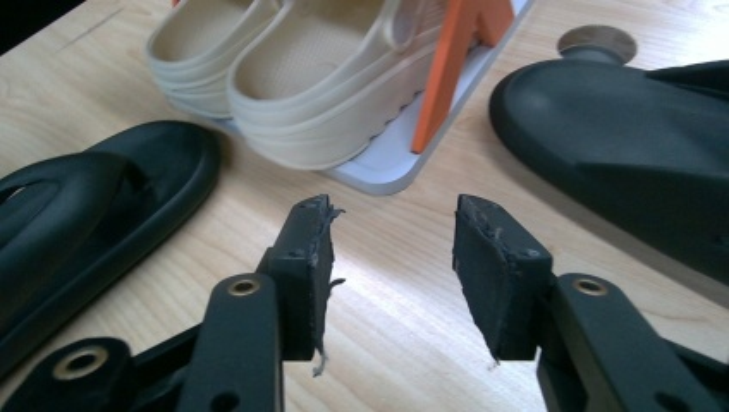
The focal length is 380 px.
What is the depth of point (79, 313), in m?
0.223
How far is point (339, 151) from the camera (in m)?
0.220
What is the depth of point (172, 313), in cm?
21.2
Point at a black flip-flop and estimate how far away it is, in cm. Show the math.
Location: (95, 203)
Opposite edges: (30, 166), (121, 271)
Apparent size = sqrt((121 - 30)^2 + (271 - 166)^2) = 139 px
Actual size ≈ 7.6 cm
Distance from the camera = focal length * actual size / apparent size = 380 * 7.6 / 139 = 20.8 cm
